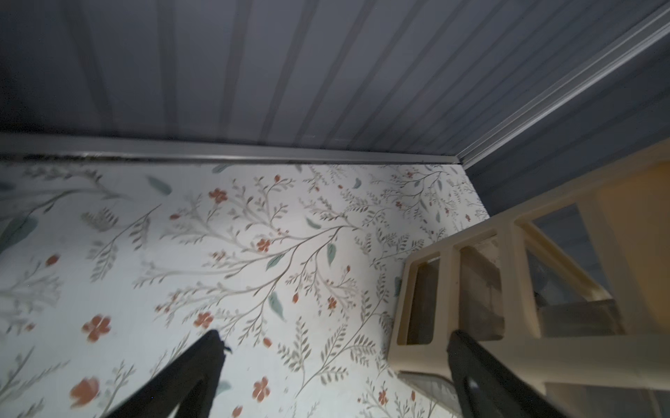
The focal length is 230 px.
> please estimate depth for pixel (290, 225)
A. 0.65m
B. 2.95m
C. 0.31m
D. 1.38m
C.
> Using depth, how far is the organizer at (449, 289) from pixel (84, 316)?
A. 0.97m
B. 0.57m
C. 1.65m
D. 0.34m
D.
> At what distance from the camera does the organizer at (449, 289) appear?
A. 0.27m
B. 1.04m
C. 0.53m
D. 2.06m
A.
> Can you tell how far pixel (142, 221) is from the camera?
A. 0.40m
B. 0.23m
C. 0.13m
B.
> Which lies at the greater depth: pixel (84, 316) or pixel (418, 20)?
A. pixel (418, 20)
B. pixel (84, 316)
A.
